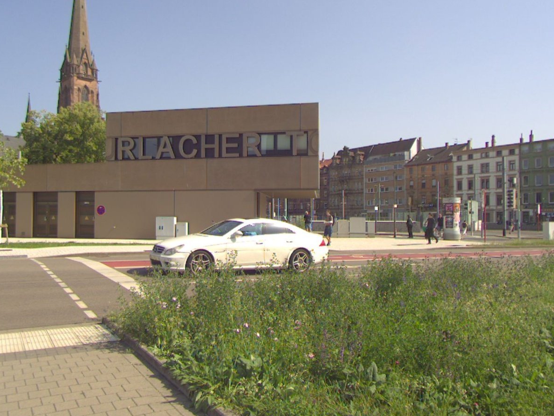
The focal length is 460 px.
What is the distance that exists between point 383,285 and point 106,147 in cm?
2428

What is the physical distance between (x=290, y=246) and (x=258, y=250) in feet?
3.05

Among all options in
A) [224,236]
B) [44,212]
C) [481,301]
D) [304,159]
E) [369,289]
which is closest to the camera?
[369,289]

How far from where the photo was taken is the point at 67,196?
27.4 metres

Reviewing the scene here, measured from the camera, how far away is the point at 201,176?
26.6 meters

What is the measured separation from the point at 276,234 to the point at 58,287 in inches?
217

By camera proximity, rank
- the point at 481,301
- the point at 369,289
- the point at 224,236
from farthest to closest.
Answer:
the point at 224,236
the point at 481,301
the point at 369,289

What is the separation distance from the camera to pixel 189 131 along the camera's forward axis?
26736mm

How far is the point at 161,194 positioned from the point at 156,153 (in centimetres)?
242

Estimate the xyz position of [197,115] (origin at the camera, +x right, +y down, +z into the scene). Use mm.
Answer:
(-4730, -5260, 26718)

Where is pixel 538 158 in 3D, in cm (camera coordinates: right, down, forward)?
(338, -62, 643)

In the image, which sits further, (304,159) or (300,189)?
(300,189)

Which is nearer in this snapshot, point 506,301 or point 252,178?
point 506,301

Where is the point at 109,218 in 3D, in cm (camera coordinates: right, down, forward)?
(-1025, 60, 2712)

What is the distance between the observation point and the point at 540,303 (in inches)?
235

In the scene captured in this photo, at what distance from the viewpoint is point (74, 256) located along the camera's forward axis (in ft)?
45.6

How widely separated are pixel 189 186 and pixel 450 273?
818 inches

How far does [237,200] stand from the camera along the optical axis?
86.7 ft

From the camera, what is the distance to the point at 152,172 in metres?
26.9

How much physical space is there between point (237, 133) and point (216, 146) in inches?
56.5

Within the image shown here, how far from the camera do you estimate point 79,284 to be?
8595 mm

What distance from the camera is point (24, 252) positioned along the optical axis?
1562 cm

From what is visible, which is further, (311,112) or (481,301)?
(311,112)
